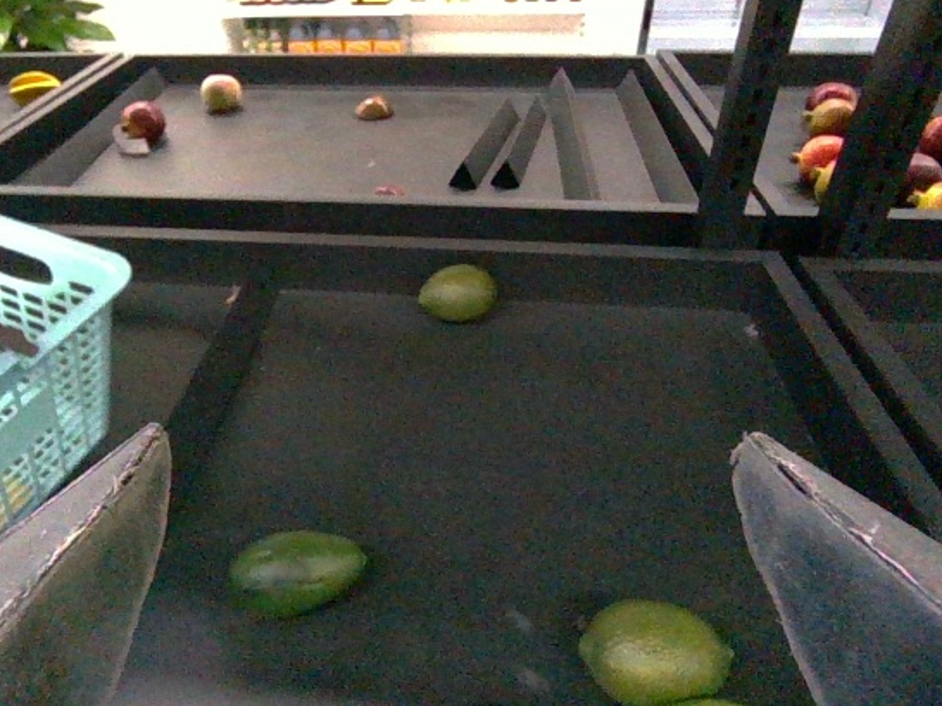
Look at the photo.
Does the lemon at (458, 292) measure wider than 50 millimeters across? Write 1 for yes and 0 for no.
1

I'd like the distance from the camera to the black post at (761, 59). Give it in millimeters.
712 millimeters

